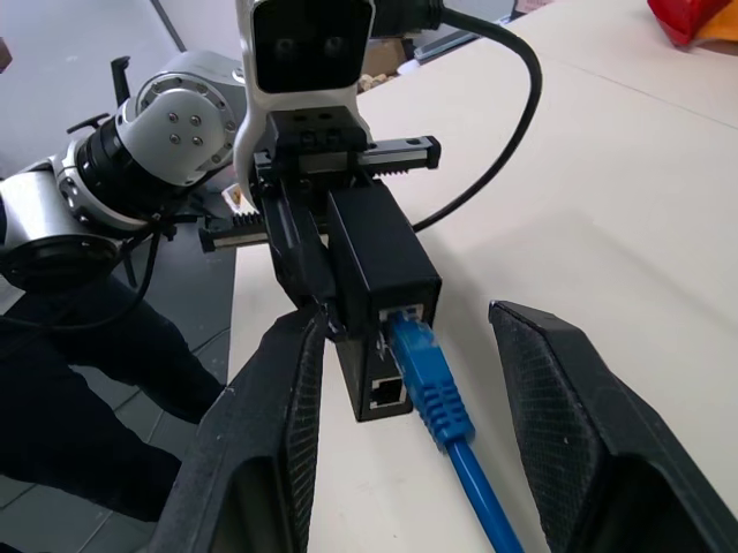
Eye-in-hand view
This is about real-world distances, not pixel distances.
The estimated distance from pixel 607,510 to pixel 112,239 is 11 inches.
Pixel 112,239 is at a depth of 11 inches.
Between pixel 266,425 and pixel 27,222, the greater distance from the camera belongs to pixel 27,222.
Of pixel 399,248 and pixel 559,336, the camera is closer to pixel 559,336.
